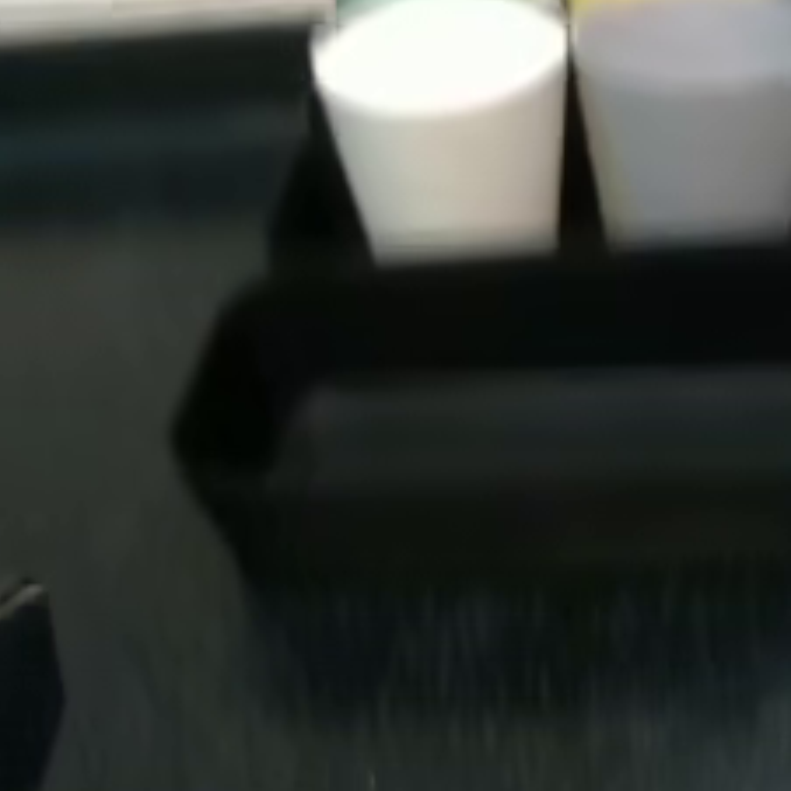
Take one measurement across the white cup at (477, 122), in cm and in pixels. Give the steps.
Physical size ≈ 6.6 cm
Edge pixels: (330, 122), (561, 122)
Size in pixels = 561 - 330 = 231 px
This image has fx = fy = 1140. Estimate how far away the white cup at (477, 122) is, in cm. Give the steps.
Depth = focal length * physical size / size in pixels = 1140 * 6.6 / 231 = 32.6 cm
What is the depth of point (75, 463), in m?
0.34
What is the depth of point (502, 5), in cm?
35.2
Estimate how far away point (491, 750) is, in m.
0.25
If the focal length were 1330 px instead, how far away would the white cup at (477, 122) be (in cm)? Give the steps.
Depth = focal length * physical size / size in pixels = 1330 * 6.6 / 231 = 38.0 cm
